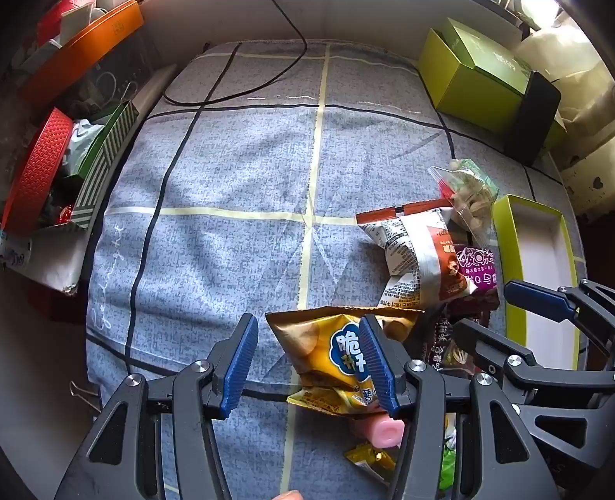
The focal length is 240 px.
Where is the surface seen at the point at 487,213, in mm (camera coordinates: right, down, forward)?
(156, -33, 162)

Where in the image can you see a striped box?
(106,162)

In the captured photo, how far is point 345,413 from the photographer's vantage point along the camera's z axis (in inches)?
5.37

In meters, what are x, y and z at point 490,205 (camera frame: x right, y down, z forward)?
(0.159, -0.041, 0.160)

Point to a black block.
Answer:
(532, 119)

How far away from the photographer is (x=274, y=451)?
14.9 centimetres

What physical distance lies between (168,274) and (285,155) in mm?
164

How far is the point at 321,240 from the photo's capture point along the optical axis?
0.676 feet

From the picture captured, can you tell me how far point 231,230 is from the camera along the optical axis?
0.687 ft

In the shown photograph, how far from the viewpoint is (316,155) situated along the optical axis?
0.23 meters

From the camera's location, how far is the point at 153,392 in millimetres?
60

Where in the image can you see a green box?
[474,80]

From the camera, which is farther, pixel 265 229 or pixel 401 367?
pixel 265 229

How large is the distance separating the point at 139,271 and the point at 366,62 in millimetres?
444

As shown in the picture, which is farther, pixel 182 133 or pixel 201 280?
pixel 182 133

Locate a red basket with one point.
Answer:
(40, 169)

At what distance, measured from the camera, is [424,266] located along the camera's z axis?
144mm

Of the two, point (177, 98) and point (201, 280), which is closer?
point (201, 280)

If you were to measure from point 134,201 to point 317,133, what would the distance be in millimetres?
222

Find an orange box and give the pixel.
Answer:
(86, 49)

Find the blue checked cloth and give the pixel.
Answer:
(238,173)

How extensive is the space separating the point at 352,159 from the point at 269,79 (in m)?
0.20

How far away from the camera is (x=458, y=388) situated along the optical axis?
0.202ft
